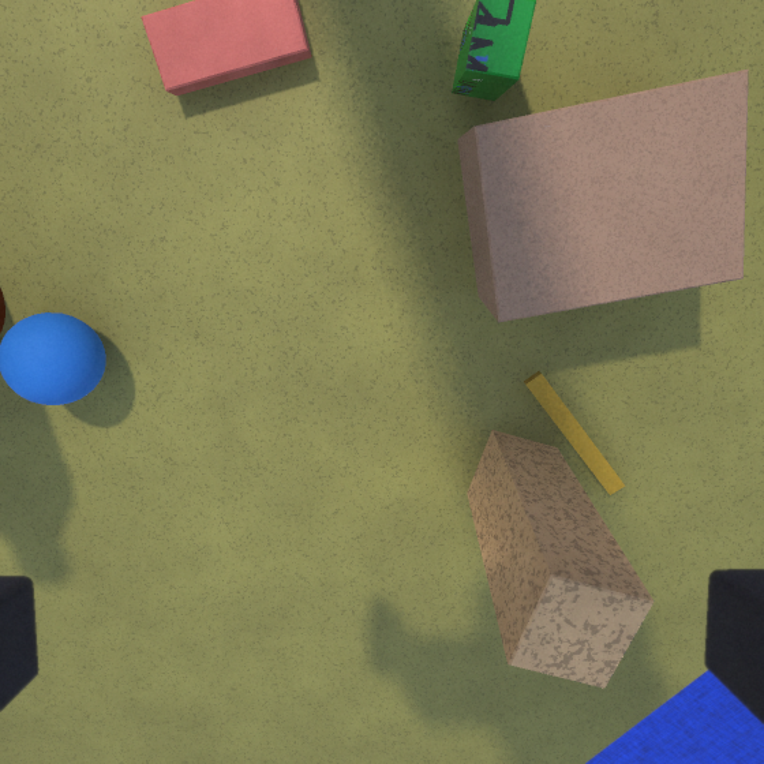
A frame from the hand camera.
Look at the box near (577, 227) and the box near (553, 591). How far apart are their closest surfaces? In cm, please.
7.7
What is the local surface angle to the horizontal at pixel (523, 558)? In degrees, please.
90
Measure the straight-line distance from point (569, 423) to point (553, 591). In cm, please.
12.8
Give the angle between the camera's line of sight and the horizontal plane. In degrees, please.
71
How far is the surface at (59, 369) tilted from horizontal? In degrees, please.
36
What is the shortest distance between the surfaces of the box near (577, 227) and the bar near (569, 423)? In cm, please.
4.7
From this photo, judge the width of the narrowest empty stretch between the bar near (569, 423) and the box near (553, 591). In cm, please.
0.7
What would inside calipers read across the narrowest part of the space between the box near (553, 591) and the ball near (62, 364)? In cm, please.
21.1
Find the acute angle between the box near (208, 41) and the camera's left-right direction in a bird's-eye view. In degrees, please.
14
